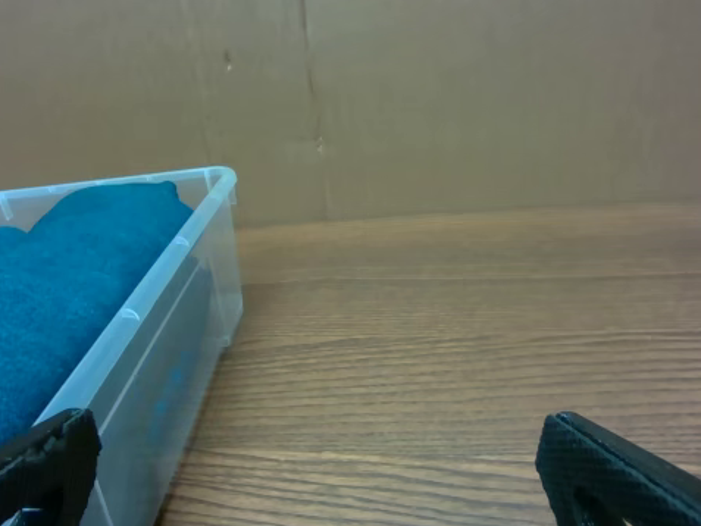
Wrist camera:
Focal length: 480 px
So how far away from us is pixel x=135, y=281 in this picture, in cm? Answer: 29.6 centimeters
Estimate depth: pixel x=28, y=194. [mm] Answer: 439 millimeters
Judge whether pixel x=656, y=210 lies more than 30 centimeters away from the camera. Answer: yes
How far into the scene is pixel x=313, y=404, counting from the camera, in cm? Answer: 34.7 centimeters
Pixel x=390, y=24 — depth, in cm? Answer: 53.4 centimeters
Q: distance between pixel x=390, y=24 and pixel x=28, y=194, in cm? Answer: 42.0 centimeters
